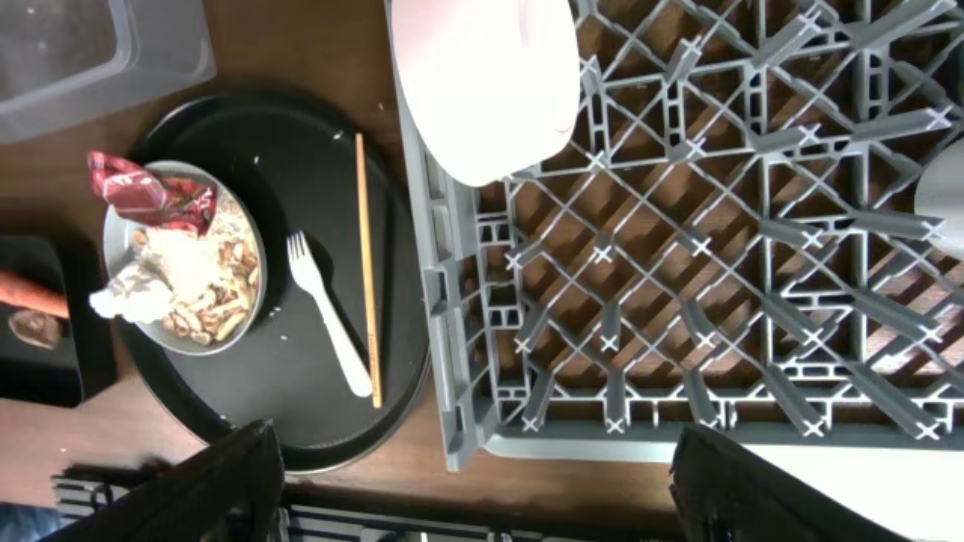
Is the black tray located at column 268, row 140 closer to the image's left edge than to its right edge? Yes
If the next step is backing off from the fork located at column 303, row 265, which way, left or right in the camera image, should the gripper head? Right
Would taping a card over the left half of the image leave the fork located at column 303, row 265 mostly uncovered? No
